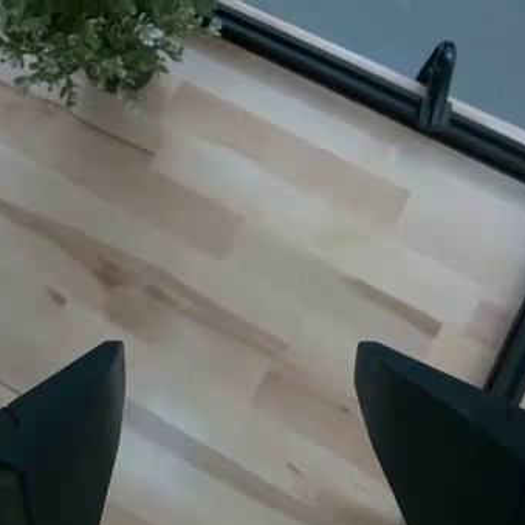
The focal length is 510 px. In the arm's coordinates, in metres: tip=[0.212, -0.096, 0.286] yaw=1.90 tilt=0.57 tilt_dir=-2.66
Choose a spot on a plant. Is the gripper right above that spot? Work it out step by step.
Plant: pixel (110, 39)
Where the gripper would land: (252, 379)
Gap right in the picture: about -0.085 m
Gap up in the picture: about 0.206 m
Picture right, in the arm's axes = (cos(yaw), sin(yaw)) = (cos(1.90), sin(1.90)) = (-0.323, 0.946)
Picture up, in the arm's axes = (-sin(yaw), cos(yaw)) = (-0.946, -0.323)
Move = gap right * picture right + gap up * picture up = -0.085 * (-0.323, 0.946) + 0.206 * (-0.946, -0.323) = (-0.167, -0.147) m
Target = tip + move = (0.212, -0.096) + (-0.167, -0.147) = (0.045, -0.243) m
Length of the move = sqrt((-0.167)^2 + (-0.147)^2) = 0.222 m
Lined up (within 0.02 m)? 0.222 >= 0.02, so no
